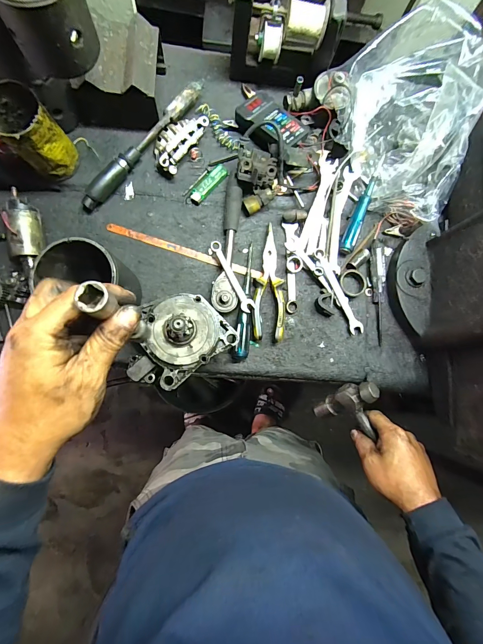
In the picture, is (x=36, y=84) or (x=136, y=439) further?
(x=136, y=439)

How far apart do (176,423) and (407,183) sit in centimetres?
110.0

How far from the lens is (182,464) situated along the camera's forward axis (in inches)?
19.99

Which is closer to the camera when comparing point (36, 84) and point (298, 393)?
point (36, 84)

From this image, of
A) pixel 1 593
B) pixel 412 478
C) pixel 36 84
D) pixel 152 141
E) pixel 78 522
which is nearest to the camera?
pixel 1 593

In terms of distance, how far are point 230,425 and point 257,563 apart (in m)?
1.065

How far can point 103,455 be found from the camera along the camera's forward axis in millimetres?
1218

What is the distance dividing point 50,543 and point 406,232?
1.560m

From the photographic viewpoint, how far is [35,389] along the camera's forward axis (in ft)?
0.652

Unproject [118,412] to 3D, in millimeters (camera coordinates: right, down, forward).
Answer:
(-503, 372, 1245)

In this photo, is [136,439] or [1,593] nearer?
[1,593]

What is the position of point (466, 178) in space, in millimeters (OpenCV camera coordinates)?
(349, -222, 470)

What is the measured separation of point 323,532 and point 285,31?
64.8 cm

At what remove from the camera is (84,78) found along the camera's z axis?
1.425 ft

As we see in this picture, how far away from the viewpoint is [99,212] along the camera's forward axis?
1.668 feet

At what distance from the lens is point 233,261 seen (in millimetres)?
513

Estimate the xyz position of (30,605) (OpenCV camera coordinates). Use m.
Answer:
(-0.779, 1.047, 1.122)

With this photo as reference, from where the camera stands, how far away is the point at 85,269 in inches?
18.93

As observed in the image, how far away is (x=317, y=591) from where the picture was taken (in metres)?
0.212

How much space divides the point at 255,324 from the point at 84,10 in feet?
1.389

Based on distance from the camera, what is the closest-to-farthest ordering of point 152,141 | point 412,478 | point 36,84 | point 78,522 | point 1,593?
point 1,593
point 412,478
point 36,84
point 152,141
point 78,522

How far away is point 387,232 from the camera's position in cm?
50.2

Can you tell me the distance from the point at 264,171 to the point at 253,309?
8.92 inches
